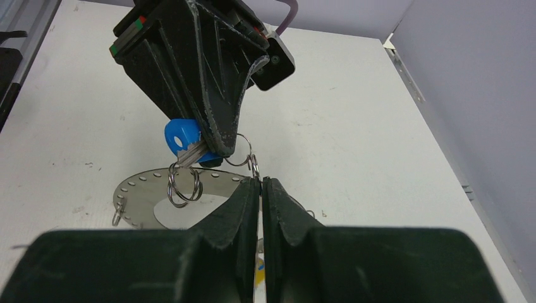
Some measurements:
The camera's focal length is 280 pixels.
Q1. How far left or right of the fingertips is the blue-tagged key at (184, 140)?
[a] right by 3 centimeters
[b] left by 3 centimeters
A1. b

